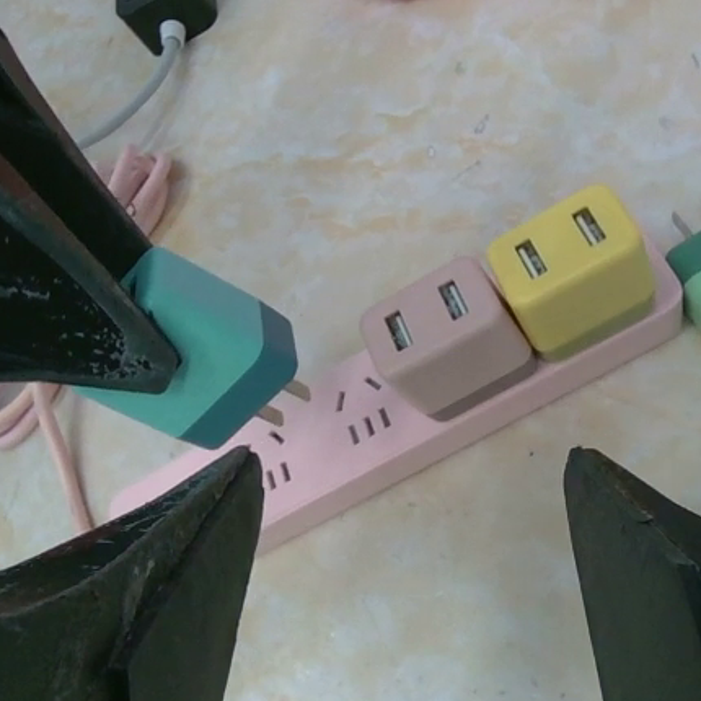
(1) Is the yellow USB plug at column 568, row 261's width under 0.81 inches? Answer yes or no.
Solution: No.
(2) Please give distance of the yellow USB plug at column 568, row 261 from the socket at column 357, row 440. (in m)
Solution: Estimated: 0.101 meters.
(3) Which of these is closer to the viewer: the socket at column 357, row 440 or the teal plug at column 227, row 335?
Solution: That's the teal plug.
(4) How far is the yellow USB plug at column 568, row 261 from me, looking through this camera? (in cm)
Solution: Somewhere near 19.1 centimeters.
